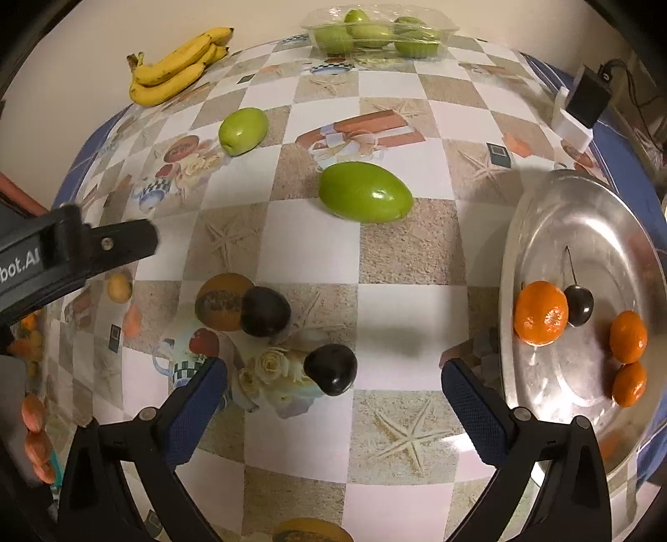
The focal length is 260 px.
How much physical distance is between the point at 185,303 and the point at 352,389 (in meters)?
0.132

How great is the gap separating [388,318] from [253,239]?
10.5 cm

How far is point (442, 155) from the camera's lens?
0.166m

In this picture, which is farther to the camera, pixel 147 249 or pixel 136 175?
pixel 136 175

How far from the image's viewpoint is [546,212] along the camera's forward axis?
127mm

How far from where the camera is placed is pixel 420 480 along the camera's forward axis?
0.113 metres

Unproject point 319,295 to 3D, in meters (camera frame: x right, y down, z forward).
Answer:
(-0.008, 0.006, 0.153)

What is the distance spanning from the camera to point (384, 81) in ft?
0.655

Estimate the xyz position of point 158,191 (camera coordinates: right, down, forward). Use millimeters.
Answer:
(-182, -100, 209)

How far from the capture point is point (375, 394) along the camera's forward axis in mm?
133

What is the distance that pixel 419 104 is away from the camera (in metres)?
0.184

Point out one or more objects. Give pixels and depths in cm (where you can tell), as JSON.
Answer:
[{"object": "checkered tablecloth", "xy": [399, 300], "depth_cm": 14.5}, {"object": "metal plate", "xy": [584, 217]}]

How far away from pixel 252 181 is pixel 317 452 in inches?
7.84

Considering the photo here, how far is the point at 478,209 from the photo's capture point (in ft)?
0.495

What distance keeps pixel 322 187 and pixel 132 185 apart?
26.2cm

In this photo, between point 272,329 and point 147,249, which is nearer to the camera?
point 147,249

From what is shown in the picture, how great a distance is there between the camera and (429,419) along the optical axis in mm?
124

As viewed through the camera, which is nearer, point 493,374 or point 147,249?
point 147,249
